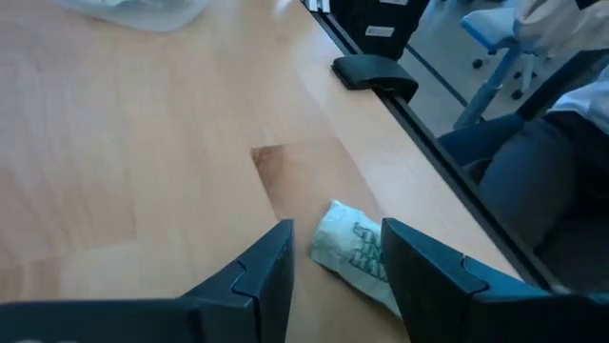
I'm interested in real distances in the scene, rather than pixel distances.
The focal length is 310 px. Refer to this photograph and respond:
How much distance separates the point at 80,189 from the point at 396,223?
107 mm

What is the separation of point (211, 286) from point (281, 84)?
134 mm

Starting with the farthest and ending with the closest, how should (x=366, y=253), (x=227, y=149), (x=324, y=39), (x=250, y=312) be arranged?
(x=324, y=39) > (x=227, y=149) > (x=366, y=253) > (x=250, y=312)

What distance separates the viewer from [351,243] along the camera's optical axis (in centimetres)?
11.4

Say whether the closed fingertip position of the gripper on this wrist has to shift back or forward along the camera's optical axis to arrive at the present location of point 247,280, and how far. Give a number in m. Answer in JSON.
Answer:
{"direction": "back", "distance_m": 0.045}

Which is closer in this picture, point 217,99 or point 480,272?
point 480,272

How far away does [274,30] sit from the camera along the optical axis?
211 mm

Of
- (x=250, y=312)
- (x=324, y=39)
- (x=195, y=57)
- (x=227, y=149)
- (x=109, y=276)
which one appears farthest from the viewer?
(x=324, y=39)

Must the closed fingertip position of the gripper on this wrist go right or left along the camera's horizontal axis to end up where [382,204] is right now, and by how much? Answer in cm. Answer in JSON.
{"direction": "right", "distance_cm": 2.3}

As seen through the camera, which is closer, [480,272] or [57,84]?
[480,272]

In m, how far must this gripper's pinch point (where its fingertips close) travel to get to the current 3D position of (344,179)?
0.036

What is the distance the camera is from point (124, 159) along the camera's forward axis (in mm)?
116

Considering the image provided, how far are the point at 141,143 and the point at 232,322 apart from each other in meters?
0.101

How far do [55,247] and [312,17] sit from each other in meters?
0.223

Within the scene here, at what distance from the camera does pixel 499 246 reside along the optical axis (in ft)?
0.461

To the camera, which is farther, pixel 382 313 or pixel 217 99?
pixel 217 99

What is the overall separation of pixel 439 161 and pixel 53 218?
6.63 inches

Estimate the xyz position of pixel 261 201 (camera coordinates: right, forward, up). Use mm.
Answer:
(-18, 121, -11)

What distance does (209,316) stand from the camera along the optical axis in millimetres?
38

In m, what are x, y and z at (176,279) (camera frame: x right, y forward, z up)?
(-0.040, 0.095, -0.032)

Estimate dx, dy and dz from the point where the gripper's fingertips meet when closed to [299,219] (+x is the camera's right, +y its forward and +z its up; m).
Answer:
(-0.013, 0.011, 0.001)

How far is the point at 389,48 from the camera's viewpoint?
46.4 cm

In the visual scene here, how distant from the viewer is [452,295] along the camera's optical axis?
63 mm

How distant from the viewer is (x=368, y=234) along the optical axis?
117 mm

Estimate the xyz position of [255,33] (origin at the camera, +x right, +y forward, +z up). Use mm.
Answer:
(-34, 201, 92)

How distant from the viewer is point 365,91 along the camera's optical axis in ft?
0.635
